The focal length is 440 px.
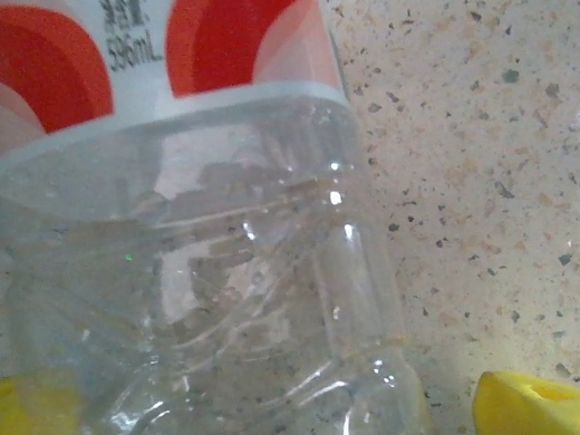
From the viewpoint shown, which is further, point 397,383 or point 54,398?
point 397,383

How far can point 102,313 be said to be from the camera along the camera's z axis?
103mm

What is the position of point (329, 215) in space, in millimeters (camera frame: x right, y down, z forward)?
(10, 0, 107)

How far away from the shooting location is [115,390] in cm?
9.9

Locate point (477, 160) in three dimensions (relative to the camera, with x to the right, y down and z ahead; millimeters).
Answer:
(47, -14, 111)

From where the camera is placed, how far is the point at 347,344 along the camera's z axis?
10.5 centimetres

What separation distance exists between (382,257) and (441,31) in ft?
0.198

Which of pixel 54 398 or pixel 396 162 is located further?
pixel 396 162

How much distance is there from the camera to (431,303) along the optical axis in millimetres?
108

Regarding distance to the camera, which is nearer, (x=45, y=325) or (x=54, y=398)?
(x=54, y=398)

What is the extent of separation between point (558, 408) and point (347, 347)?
4.5 cm

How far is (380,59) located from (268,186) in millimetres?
47

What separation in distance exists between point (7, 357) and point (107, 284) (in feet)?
0.155

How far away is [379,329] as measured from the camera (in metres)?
0.107

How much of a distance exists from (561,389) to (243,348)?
65mm

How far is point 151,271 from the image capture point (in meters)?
0.102

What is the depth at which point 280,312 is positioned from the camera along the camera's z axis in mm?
105

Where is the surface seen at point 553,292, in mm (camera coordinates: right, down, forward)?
(63, 18, 105)

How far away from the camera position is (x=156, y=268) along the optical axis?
10.2cm

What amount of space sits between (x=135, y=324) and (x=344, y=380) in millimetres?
52

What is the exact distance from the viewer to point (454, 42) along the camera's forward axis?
115 millimetres
